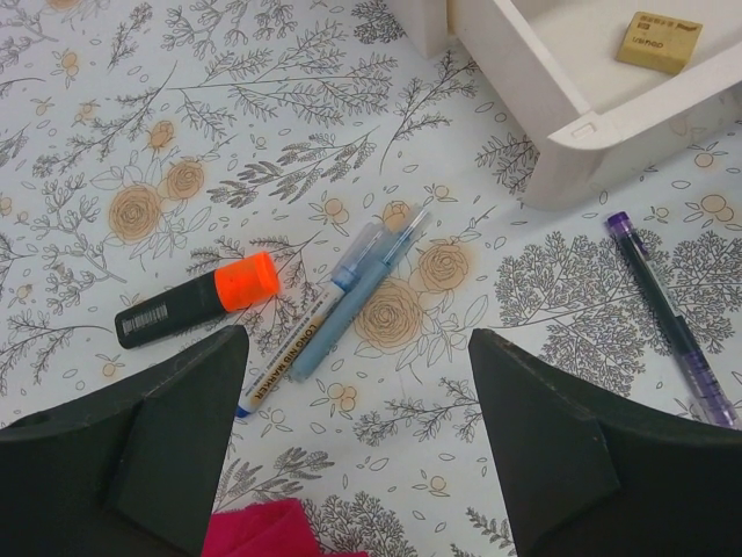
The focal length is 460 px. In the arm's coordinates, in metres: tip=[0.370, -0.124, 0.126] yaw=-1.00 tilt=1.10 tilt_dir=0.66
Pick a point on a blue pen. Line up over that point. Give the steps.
Blue pen: pixel (390, 250)
Where the gripper would land: (393, 355)
Offset right in the picture ≈ -0.001 m
Offset up in the picture ≈ 0.056 m
Picture right, in the arm's axes = (cos(yaw), sin(yaw)) = (cos(-1.00), sin(-1.00)) = (0.540, -0.841)
Picture up, in the arm's axes = (-sin(yaw), cos(yaw)) = (0.841, 0.540)
Move = offset right × picture right + offset up × picture up = -0.001 × (0.540, -0.841) + 0.056 × (0.841, 0.540) = (0.047, 0.031) m
New position = tip + move = (0.370, -0.124) + (0.047, 0.031) = (0.417, -0.093) m
Length of the move = √(0.047² + 0.031²) = 0.056 m
Lined up already (within 0.02 m)? 0.056 ≥ 0.02, so no
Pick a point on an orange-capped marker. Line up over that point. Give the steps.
Orange-capped marker: pixel (248, 281)
Where the gripper would land: (393, 355)
Offset right in the picture ≈ -0.081 m
Offset up in the picture ≈ 0.041 m
Picture right, in the arm's axes = (cos(yaw), sin(yaw)) = (cos(-1.00), sin(-1.00)) = (0.540, -0.841)
Picture up, in the arm's axes = (-sin(yaw), cos(yaw)) = (0.841, 0.540)
Move = offset right × picture right + offset up × picture up = -0.081 × (0.540, -0.841) + 0.041 × (0.841, 0.540) = (-0.009, 0.090) m
New position = tip + move = (0.370, -0.124) + (-0.009, 0.090) = (0.361, -0.034) m
Length of the move = √((-0.009)² + 0.090²) = 0.090 m
Lined up already (within 0.02 m)? 0.090 ≥ 0.02, so no
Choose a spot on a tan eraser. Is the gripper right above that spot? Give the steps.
Tan eraser: pixel (657, 41)
Where the gripper would land: (393, 355)
Offset right in the picture ≈ 0.139 m
Offset up in the picture ≈ 0.154 m
Picture right, in the arm's axes = (cos(yaw), sin(yaw)) = (cos(-1.00), sin(-1.00)) = (0.540, -0.841)
Picture up, in the arm's axes = (-sin(yaw), cos(yaw)) = (0.841, 0.540)
Move = offset right × picture right + offset up × picture up = 0.139 × (0.540, -0.841) + 0.154 × (0.841, 0.540) = (0.205, -0.034) m
New position = tip + move = (0.370, -0.124) + (0.205, -0.034) = (0.575, -0.158) m
Length of the move = √(0.205² + (-0.034)²) = 0.208 m
Lined up (within 0.02 m)? 0.208 ≥ 0.02, so no
